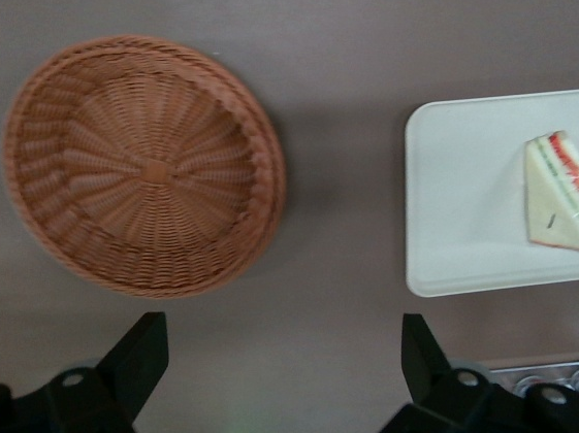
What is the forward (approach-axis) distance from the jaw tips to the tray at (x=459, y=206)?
About 35.1cm, forward only.
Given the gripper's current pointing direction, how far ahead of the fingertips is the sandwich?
Looks like 29.0cm.
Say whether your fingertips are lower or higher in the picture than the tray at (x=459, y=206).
In the picture, the fingertips appear lower than the tray at (x=459, y=206).
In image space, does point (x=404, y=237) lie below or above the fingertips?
Point (x=404, y=237) appears above the fingertips in the picture.
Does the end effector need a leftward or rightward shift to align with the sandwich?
My answer: right.
